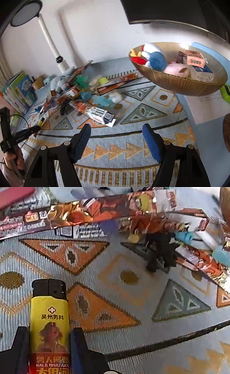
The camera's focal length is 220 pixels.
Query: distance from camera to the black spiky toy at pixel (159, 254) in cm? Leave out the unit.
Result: 20.8
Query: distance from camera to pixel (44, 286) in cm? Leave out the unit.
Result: 12.1
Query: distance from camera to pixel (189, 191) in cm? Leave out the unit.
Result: 47.6
